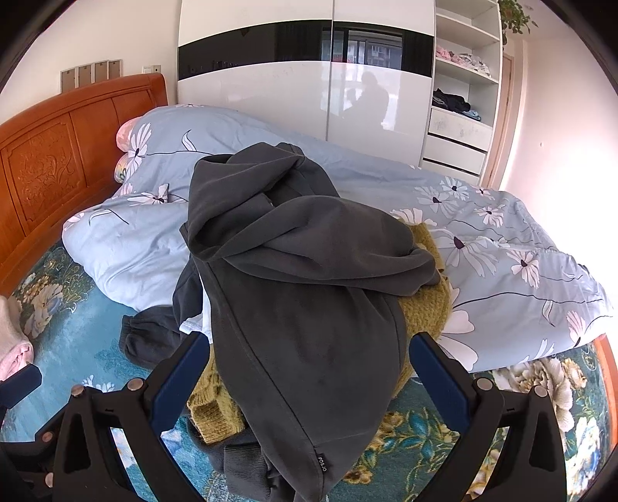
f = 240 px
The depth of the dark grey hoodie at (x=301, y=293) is 211 mm.
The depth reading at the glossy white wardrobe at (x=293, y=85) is 1090 mm.
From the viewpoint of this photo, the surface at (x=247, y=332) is 195 mm away.
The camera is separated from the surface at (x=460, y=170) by 1186 mm.
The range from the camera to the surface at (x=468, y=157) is 1116 mm.
